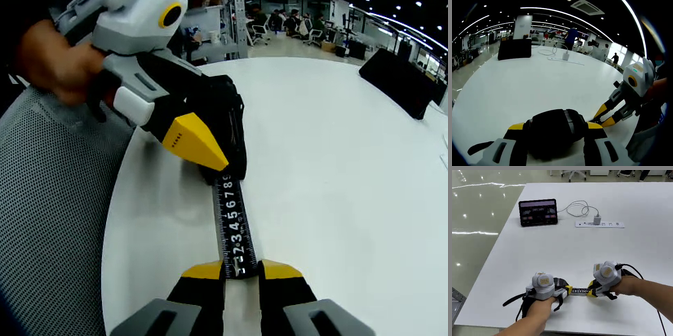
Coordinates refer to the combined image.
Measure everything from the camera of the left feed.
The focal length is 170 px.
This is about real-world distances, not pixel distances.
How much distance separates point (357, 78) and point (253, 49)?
12.453 ft

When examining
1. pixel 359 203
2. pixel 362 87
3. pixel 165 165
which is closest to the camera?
pixel 359 203

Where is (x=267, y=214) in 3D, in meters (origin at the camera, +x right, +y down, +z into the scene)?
(0.038, 0.040, 0.143)

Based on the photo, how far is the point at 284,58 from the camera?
41.0 centimetres

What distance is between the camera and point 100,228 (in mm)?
173

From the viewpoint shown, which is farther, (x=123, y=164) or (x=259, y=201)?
(x=123, y=164)

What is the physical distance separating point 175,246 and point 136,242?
0.143 ft

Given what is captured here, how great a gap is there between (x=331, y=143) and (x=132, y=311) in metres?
0.281

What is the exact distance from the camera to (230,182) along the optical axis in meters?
0.155

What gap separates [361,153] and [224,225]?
0.614 ft

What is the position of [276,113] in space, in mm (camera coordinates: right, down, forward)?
(74, -79, 233)

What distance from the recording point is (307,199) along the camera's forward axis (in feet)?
0.474

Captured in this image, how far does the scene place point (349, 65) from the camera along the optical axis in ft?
1.307

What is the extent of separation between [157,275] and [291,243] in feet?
0.385

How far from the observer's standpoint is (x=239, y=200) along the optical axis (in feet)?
0.470

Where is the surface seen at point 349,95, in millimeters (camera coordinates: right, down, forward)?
(247, -154, 261)

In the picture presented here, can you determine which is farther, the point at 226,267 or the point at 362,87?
the point at 362,87

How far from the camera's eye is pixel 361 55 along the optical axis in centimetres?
278.3

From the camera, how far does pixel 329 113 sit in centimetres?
22.5

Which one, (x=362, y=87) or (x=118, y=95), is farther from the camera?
(x=362, y=87)

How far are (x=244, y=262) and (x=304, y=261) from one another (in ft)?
0.162

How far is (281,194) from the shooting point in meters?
0.153

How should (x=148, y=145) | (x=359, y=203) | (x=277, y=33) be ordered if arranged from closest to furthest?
(x=359, y=203) < (x=148, y=145) < (x=277, y=33)
